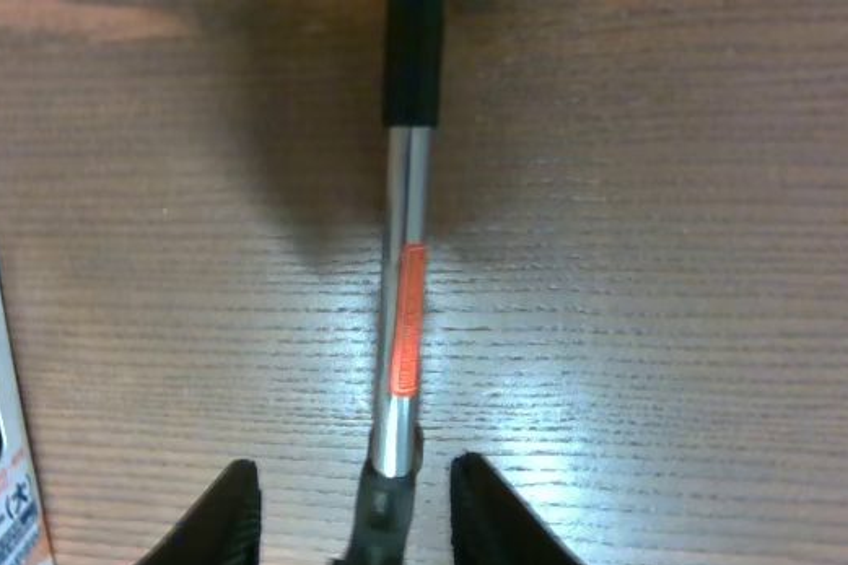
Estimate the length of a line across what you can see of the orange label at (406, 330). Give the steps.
Real span ~ 3.5 cm
Endpoints: (403, 396), (412, 245)
Apparent span = sqrt((412 - 403)**2 + (396 - 245)**2) = 151 px
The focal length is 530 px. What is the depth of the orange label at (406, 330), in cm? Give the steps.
Distance = focal length * real span / apparent span = 530 * 3.5 / 151 = 12.3 cm
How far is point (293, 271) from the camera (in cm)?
14.7
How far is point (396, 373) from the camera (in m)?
0.12
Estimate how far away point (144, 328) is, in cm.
15.7
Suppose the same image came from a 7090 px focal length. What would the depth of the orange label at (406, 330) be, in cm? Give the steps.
Distance = focal length * real span / apparent span = 7090 * 3.5 / 151 = 164.3 cm
